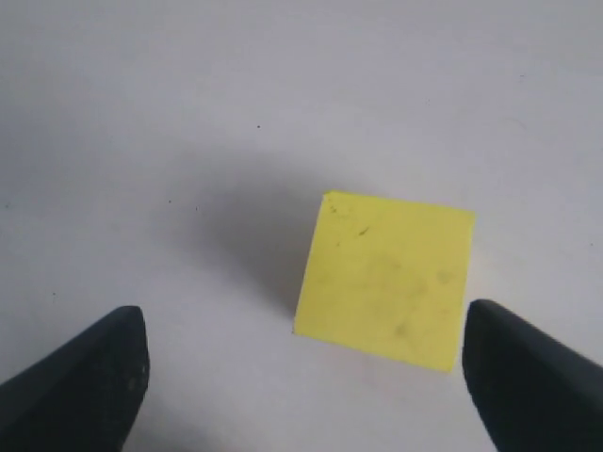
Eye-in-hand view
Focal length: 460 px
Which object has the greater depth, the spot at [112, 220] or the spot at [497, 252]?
The spot at [112, 220]
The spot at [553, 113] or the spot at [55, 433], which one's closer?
The spot at [55, 433]
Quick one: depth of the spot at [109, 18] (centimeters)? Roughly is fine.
35 cm
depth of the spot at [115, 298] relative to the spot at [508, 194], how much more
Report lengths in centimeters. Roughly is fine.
4 cm
